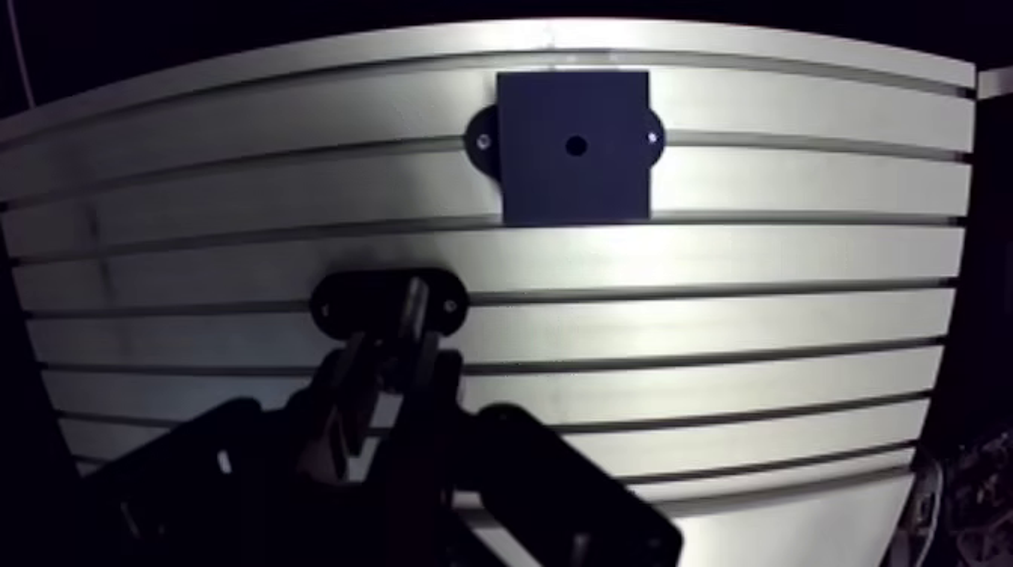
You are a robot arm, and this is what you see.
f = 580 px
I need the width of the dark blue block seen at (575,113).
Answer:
About 7.4 cm.
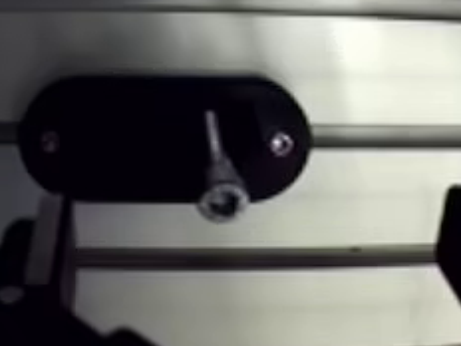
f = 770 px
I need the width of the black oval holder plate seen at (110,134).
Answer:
About 4.4 cm.
